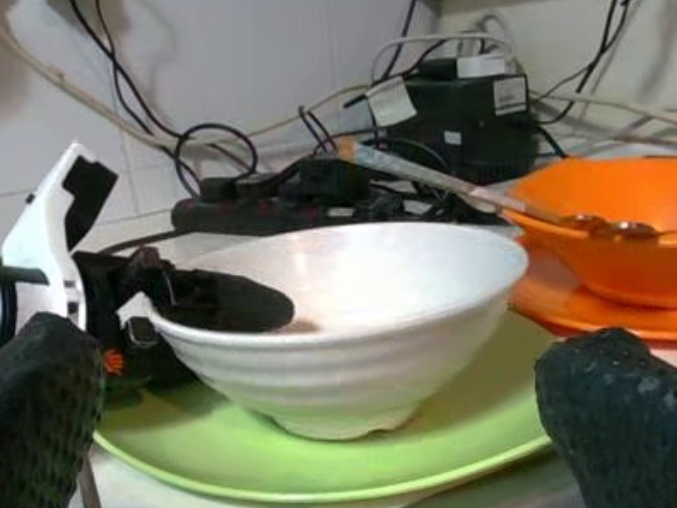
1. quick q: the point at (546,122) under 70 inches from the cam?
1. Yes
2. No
1.
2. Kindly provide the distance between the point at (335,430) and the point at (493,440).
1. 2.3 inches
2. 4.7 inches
1.
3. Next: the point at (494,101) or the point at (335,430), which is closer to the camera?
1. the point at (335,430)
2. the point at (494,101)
1.
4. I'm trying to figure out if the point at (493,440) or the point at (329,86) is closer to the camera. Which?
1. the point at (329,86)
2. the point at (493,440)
2.
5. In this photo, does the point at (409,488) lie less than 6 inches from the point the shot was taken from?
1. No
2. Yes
1.
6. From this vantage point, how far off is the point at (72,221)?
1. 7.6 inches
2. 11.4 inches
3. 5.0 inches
2.
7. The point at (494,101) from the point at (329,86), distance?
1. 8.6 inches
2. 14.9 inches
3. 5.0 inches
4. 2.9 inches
1.
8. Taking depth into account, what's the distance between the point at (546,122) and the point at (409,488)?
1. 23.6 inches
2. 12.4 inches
1.
